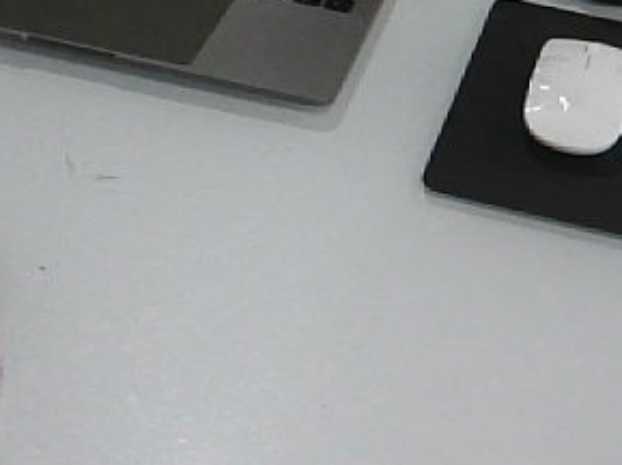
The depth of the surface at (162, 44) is 63.4 cm.
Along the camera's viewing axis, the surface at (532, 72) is 64.0 cm out.
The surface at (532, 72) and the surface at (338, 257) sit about 20.3 cm from each other.
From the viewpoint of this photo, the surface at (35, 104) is 60.2 cm away.
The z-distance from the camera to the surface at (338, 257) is 52.0 cm.
